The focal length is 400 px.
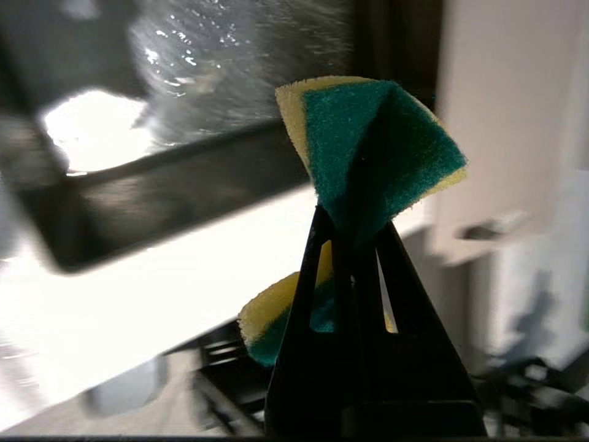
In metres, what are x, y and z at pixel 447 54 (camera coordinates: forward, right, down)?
(0.454, 0.177, -0.192)

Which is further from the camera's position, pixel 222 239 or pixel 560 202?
pixel 560 202

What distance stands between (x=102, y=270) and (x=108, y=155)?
215 millimetres

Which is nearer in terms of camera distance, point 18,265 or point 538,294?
point 18,265

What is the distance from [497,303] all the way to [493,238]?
12.4 centimetres

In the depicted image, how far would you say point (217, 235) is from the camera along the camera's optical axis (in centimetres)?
34.0

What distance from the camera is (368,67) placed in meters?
0.592

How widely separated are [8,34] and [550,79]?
658 mm

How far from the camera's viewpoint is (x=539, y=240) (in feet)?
2.023

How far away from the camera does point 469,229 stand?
530 millimetres

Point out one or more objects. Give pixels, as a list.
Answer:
- yellow-and-green sponge (372, 144)

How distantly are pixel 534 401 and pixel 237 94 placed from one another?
0.603m

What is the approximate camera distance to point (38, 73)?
43.5 cm

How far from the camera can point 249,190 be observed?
0.379 metres

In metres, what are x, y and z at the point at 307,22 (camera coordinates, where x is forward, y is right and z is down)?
(0.542, 0.017, -0.268)

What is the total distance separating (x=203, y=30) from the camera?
49.1 centimetres

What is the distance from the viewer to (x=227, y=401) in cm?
67.6

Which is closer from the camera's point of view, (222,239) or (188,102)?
(222,239)
